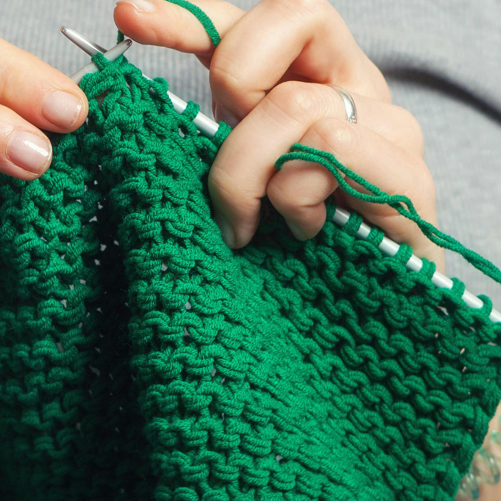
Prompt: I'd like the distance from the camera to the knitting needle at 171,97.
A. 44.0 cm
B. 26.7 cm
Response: B.

